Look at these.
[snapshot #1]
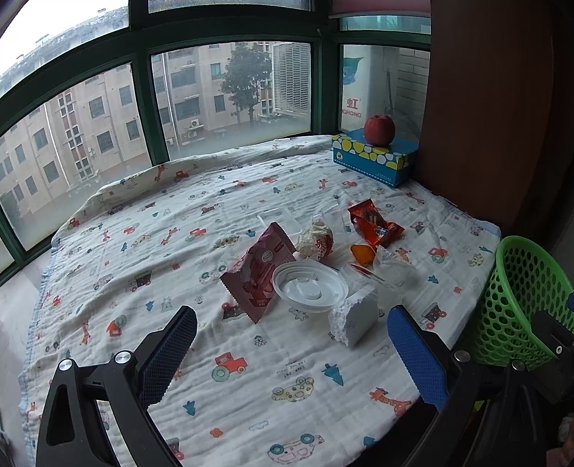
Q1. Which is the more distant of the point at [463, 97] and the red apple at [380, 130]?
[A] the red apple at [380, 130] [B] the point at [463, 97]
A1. [A] the red apple at [380, 130]

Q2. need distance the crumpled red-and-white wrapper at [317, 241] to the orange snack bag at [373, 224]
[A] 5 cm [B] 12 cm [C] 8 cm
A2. [B] 12 cm

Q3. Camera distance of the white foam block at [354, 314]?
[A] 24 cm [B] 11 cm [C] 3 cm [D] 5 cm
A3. [A] 24 cm

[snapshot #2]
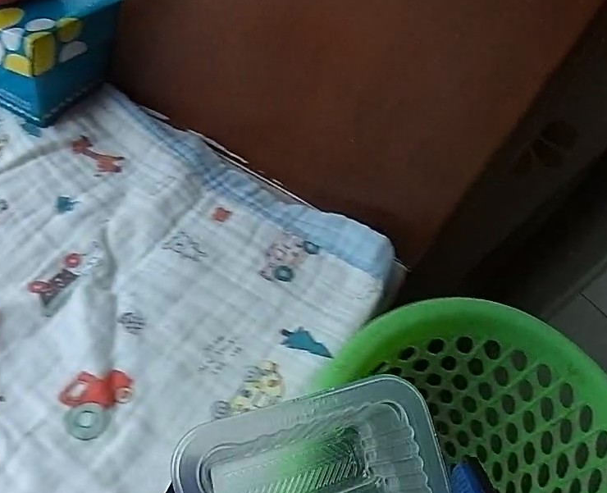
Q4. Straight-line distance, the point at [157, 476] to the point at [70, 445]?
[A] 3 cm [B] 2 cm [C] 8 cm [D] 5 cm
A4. [D] 5 cm

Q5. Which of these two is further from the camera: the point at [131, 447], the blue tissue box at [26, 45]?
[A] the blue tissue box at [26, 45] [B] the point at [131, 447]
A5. [A] the blue tissue box at [26, 45]

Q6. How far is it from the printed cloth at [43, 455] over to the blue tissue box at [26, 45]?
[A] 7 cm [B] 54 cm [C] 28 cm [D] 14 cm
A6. [C] 28 cm

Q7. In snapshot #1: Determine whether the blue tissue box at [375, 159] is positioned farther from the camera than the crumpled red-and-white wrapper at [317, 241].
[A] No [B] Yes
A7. [B] Yes

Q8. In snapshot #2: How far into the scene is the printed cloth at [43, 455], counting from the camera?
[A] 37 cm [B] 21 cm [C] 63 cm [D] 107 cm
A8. [B] 21 cm

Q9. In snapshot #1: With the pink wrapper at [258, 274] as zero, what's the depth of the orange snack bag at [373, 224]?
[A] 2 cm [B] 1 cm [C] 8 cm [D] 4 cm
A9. [C] 8 cm

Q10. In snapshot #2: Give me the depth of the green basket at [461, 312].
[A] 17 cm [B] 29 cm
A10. [B] 29 cm

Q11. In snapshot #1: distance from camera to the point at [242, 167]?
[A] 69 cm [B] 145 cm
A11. [A] 69 cm

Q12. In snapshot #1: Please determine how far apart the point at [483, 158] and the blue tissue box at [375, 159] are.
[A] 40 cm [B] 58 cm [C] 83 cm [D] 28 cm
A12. [D] 28 cm

